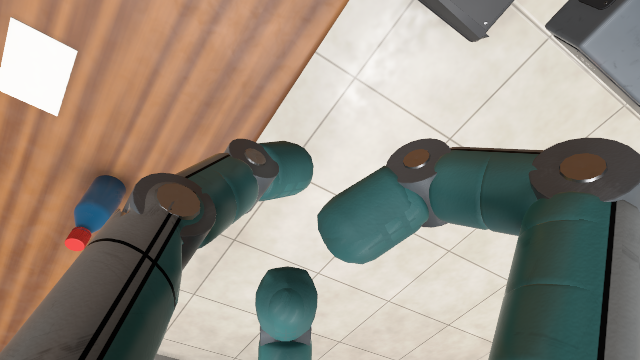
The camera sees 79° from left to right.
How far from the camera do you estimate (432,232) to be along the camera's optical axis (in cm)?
197.7

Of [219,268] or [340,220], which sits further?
[219,268]

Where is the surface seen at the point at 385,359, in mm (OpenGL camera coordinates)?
(454, -1244, -2711)

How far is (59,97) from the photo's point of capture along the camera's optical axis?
629mm

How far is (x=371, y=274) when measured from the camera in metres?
2.152

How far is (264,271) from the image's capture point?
2.092 m

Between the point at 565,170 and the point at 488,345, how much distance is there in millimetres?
3040

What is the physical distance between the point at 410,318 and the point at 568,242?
2.567 meters

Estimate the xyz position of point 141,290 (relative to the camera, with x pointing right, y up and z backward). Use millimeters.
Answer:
(-29, -18, -63)

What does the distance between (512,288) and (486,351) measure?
10.198ft

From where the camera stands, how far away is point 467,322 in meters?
2.485

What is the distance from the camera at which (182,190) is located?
0.273 feet

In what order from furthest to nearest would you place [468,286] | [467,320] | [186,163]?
[467,320] → [468,286] → [186,163]

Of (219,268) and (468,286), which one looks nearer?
(219,268)

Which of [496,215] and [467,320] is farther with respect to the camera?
[467,320]

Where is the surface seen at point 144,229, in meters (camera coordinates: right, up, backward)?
(-0.032, -0.009, -0.071)

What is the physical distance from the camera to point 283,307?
106 mm

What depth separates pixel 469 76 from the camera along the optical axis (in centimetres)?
147.9

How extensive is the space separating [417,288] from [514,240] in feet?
1.924

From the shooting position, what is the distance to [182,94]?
0.640m

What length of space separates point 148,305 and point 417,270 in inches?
87.21

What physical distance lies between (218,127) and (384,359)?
8.230ft

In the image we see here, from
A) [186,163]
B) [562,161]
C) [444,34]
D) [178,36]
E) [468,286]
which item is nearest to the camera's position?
[562,161]
